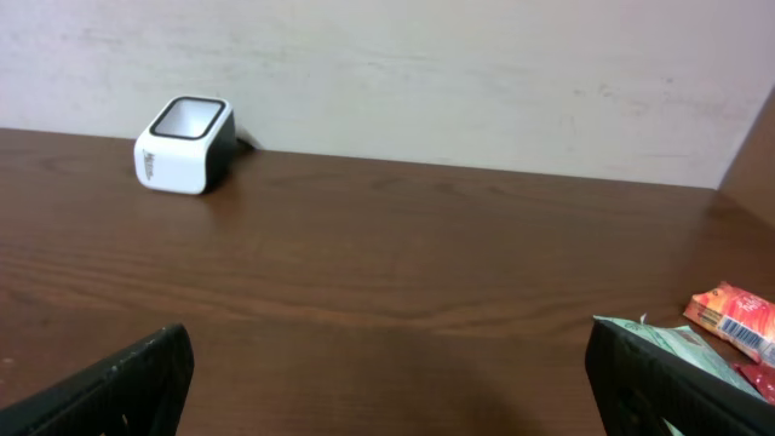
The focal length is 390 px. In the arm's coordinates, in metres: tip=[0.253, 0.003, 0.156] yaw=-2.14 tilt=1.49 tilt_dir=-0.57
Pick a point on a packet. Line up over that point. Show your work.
Packet: pixel (735, 314)
Going straight down, the gripper lands: below the picture
Error right in the picture ≈ 0.311 m
Error up in the picture ≈ 0.189 m
Picture right, in the arm's axes = (cos(yaw), sin(yaw)) = (cos(-2.14), sin(-2.14)) = (-0.539, -0.842)
Picture up, in the arm's axes = (-sin(yaw), cos(yaw)) = (0.842, -0.539)
Move = error right × picture right + error up × picture up = 0.311 × (-0.539, -0.842) + 0.189 × (0.842, -0.539) = (-0.008, -0.364) m
Goal = tip + move = (0.253, 0.003) + (-0.008, -0.364) = (0.245, -0.361) m
Length of the move = √((-0.008)² + (-0.364)²) = 0.364 m
Already lined up (within 0.02 m)? 0.364 ≥ 0.02, so no
